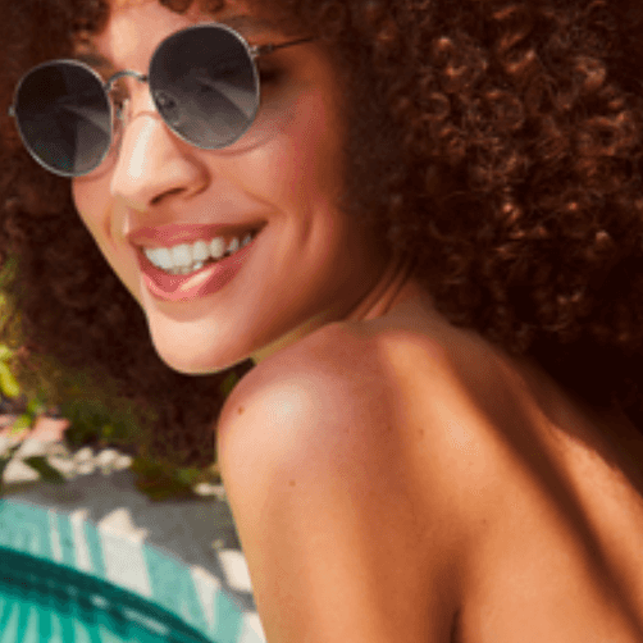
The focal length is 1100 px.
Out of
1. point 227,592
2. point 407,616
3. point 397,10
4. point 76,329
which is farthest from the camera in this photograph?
point 227,592

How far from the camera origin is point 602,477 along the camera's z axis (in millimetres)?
1343

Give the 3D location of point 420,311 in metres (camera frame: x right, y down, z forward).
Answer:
(0.13, -0.01, 1.40)

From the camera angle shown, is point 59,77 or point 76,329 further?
point 76,329

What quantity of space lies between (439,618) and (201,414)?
1088 mm

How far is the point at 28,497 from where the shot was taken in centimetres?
461

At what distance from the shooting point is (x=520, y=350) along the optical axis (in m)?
1.40

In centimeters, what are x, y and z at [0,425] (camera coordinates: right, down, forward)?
(-167, 54, 577)

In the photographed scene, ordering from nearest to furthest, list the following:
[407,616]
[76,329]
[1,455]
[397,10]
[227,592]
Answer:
[407,616] → [397,10] → [76,329] → [227,592] → [1,455]

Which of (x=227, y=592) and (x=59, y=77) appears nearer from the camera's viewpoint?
(x=59, y=77)

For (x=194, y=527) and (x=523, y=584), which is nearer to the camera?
(x=523, y=584)

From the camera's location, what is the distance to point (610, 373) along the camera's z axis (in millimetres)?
1647

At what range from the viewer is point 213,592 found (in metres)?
3.76

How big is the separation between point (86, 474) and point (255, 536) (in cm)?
388

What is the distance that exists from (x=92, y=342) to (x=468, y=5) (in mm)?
1030

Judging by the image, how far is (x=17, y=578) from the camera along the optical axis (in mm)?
4770

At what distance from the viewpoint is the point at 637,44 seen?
1482 millimetres

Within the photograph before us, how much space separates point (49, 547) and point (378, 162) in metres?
3.55

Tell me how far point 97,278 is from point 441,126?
86 cm

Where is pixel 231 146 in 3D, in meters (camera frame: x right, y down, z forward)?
(-0.11, -0.21, 1.33)

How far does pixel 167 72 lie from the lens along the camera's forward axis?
131 cm

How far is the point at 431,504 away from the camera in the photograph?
3.68 feet

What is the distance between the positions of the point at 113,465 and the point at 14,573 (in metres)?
0.60
